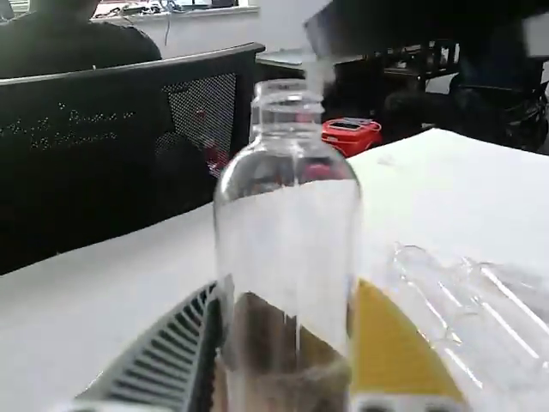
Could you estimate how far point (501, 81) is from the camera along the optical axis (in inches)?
62.36

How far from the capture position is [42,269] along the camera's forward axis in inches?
17.21

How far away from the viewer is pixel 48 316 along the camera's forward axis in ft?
1.207

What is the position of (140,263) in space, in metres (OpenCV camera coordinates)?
(-0.149, 0.064, 0.429)

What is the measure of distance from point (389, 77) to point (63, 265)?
1973 millimetres

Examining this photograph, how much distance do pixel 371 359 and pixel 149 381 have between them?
5.0 centimetres

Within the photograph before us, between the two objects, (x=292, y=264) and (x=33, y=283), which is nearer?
(x=292, y=264)

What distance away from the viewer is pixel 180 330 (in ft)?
0.333

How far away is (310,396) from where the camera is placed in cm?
11.1

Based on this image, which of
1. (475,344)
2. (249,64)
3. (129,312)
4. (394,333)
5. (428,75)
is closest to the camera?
(394,333)

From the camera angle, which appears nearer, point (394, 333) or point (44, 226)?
point (394, 333)

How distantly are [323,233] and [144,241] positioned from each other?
1.318 feet

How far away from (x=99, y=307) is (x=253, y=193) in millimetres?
328

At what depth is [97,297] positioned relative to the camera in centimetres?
38.6

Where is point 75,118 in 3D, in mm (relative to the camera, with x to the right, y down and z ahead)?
(-247, -108, 482)

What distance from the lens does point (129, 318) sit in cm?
35.5

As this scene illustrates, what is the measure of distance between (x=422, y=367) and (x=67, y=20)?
2.845 feet

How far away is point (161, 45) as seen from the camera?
1.965 m

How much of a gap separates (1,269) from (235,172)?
0.608 m

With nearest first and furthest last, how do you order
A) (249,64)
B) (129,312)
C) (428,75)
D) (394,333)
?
(394,333), (129,312), (249,64), (428,75)

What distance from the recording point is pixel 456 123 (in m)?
1.720

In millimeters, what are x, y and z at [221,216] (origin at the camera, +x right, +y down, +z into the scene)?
(-16, 3, 113)

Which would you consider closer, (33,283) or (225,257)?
(225,257)
